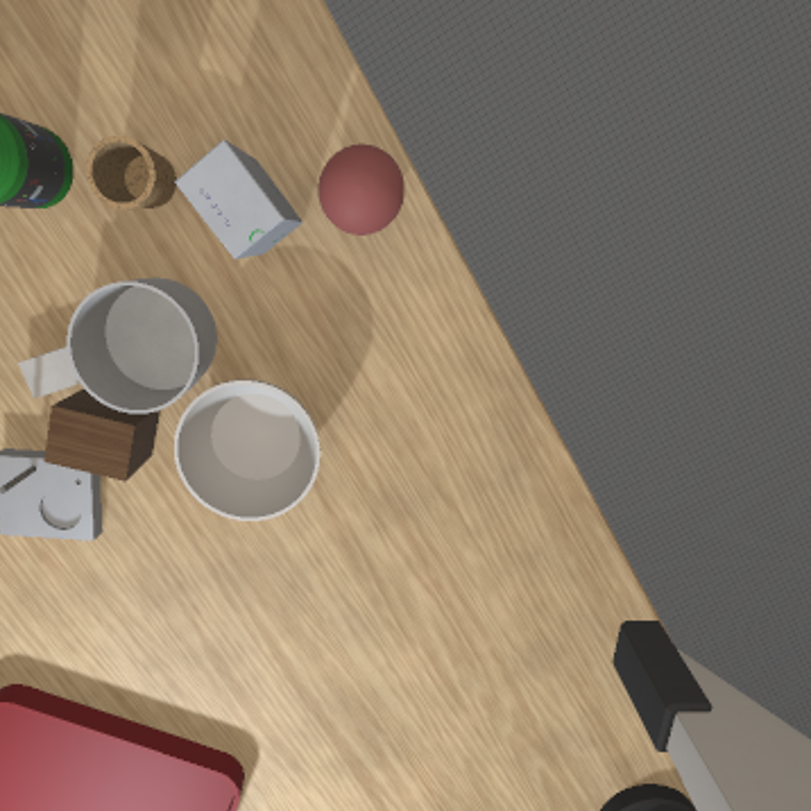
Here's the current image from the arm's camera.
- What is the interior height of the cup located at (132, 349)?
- 6 centimeters
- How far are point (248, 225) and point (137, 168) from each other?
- 15 centimeters
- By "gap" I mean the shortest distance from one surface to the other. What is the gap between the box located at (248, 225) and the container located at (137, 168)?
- 3 centimeters
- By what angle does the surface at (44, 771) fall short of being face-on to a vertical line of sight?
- 0 degrees
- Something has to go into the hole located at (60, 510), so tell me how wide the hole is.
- 3 centimeters
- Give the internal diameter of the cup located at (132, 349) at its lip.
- 8 centimeters
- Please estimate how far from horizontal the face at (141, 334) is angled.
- 0 degrees
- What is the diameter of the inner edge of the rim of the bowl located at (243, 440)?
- 10 centimeters
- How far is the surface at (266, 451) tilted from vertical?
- 90 degrees
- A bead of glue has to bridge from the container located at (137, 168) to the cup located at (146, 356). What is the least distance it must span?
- 4 centimeters
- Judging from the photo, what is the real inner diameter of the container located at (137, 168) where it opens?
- 4 centimeters
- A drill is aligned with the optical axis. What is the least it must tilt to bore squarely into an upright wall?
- 76 degrees
